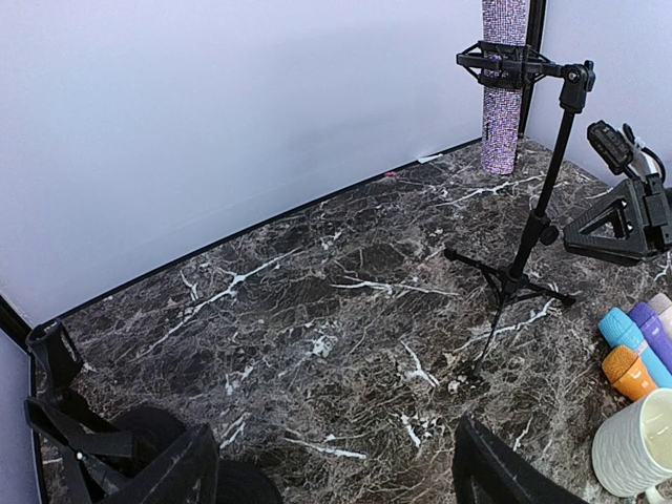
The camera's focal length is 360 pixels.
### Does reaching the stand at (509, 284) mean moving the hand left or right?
right

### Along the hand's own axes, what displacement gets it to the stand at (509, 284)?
right by 213 mm; down by 105 mm; forward by 282 mm

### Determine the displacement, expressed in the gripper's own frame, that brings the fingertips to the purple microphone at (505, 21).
right by 155 mm; up by 175 mm; forward by 249 mm

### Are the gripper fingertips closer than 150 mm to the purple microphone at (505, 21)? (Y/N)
N

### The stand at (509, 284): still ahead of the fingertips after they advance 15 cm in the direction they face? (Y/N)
Y

